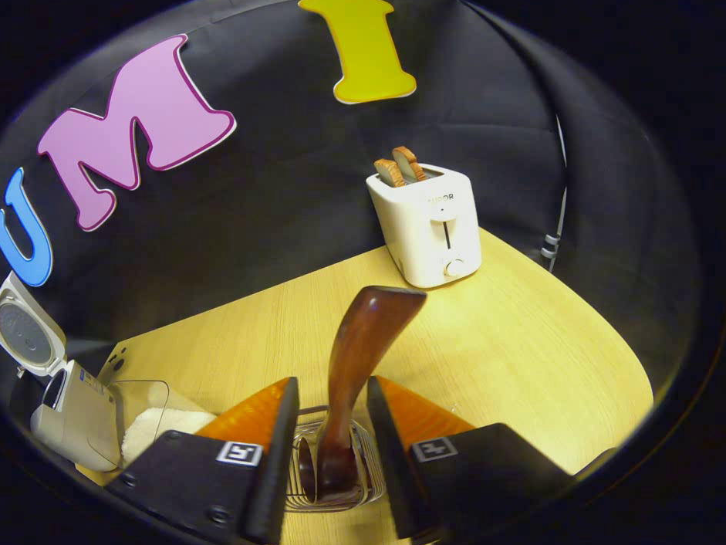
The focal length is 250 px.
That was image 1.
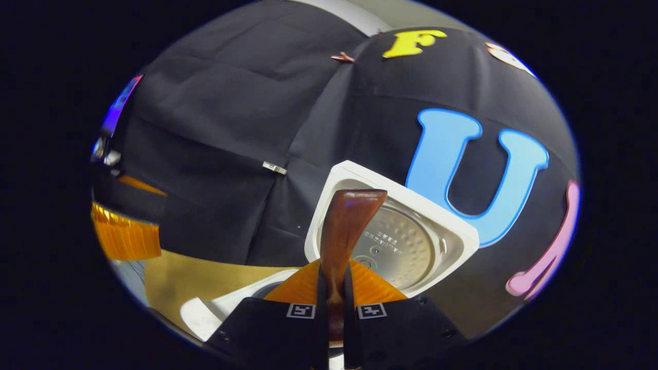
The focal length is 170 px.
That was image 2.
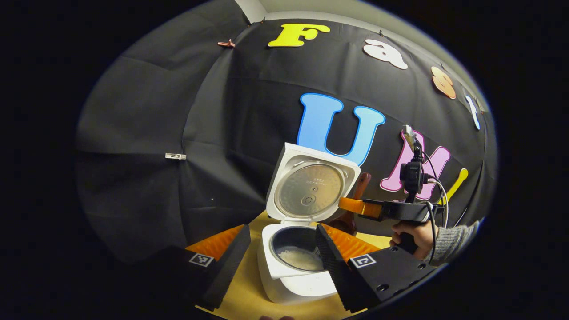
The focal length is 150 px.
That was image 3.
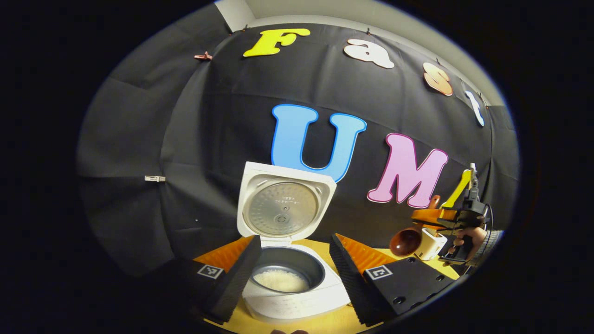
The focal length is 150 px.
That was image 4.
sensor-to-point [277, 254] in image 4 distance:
0.382 metres
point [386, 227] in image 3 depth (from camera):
0.553 metres
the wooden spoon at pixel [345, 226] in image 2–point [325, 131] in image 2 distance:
0.583 metres
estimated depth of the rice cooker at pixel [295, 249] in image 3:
0.401 metres
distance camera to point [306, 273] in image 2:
0.109 metres
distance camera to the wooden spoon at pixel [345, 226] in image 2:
0.090 metres
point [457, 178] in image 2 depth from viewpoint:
0.256 metres
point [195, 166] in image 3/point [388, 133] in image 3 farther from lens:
point [195, 166] in image 3
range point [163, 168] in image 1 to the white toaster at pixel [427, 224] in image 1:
0.389 metres
